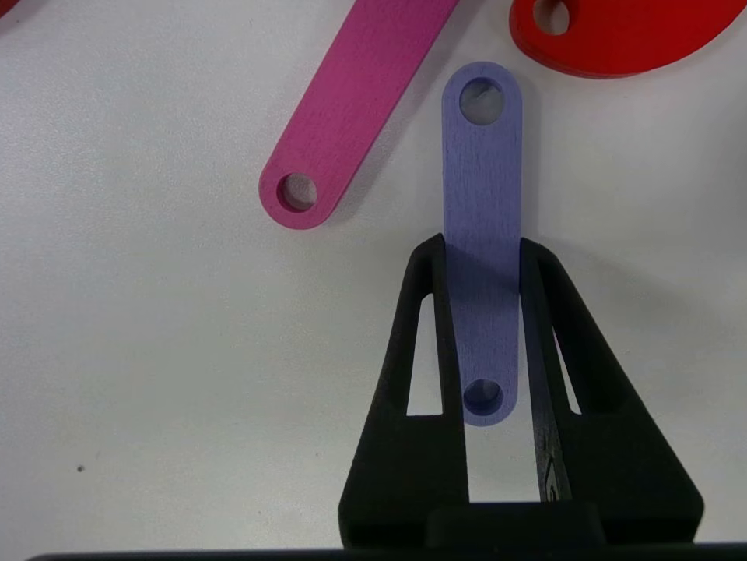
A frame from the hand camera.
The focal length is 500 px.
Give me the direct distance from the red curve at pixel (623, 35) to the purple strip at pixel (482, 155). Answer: About 3 centimetres
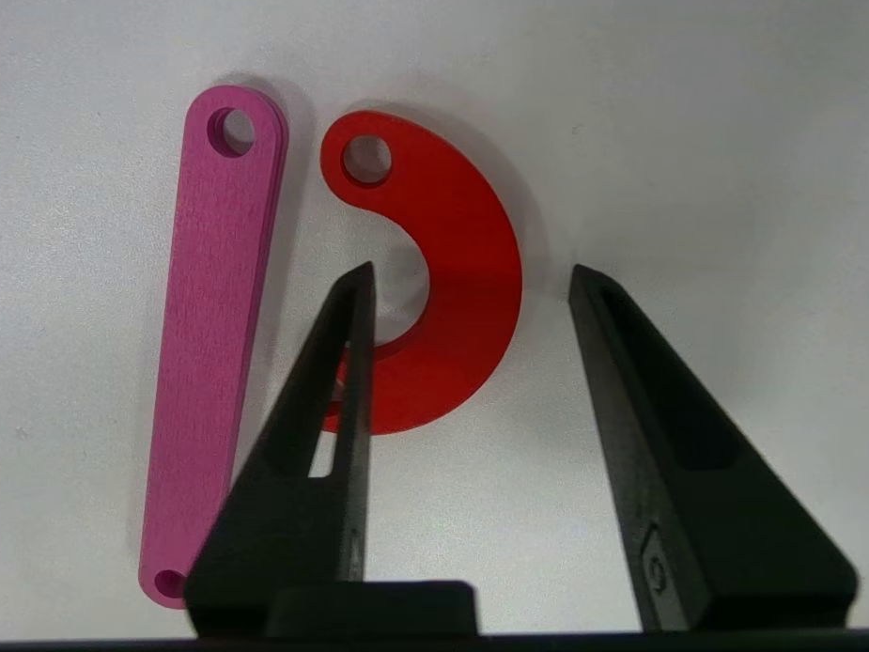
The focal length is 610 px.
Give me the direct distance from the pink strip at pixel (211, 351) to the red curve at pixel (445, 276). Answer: About 5 centimetres
